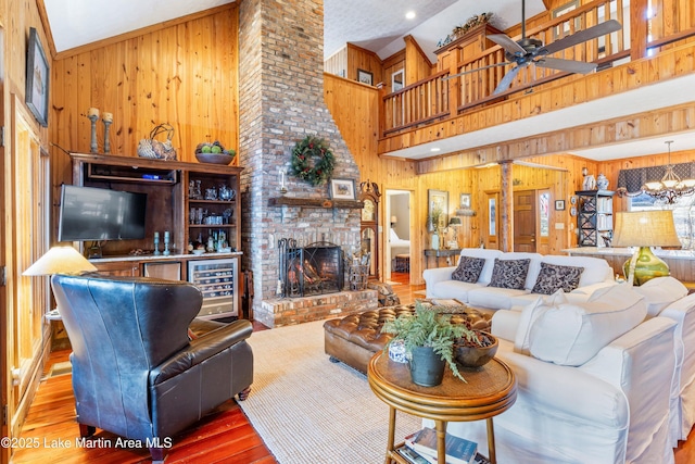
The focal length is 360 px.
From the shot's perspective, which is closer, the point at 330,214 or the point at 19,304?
the point at 19,304

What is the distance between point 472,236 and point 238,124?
6.43 meters

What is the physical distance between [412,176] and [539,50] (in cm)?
458

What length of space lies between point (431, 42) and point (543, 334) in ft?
24.4

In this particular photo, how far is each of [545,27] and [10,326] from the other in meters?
5.84

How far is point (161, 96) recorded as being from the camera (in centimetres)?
494

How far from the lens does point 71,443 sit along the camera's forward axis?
7.15ft

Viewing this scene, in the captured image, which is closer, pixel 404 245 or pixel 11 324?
pixel 11 324

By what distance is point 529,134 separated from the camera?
18.3 ft

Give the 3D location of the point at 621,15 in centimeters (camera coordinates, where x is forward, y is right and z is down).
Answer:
(399, 300, -236)

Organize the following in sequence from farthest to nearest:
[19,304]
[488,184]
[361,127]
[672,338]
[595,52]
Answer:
[488,184] > [361,127] > [595,52] > [19,304] > [672,338]

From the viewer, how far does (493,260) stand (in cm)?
496

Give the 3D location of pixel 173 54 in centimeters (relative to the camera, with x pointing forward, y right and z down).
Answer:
(503, -240, -244)

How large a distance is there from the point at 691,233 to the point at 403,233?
21.2 feet

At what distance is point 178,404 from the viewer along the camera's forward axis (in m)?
2.10

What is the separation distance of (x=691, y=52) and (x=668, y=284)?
235 cm

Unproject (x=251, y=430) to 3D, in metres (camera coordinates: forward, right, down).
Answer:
(2.32, -0.61, 1.26)

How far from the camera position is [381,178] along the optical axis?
7285 mm

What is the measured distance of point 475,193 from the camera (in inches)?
369

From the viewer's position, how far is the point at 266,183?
16.3 ft

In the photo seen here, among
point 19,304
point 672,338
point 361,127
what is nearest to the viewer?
point 672,338

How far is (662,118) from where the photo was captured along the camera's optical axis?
4414mm
